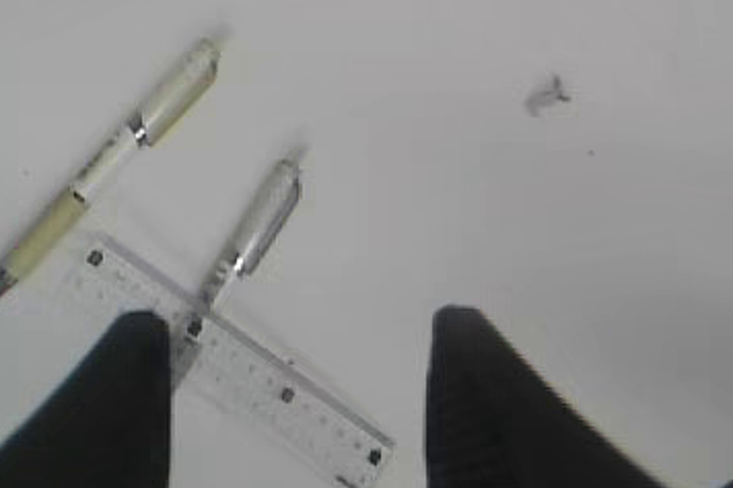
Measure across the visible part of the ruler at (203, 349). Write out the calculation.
Actual span ≈ 16.0 cm
Opposite edges: (68, 263), (386, 466)
Span in the image = √((386 − 68)² + (466 − 263)²) = 377 px
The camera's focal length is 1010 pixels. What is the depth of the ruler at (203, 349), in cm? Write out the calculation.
Distance from the camera = focal length × actual span / span in the image = 1010 × 16.0 / 377 = 42.9 cm
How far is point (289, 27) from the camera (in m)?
0.441
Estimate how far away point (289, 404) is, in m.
0.422
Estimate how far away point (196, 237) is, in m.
0.420
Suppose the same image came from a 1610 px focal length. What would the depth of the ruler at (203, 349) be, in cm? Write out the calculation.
Distance from the camera = focal length × actual span / span in the image = 1610 × 16.0 / 377 = 68.3 cm
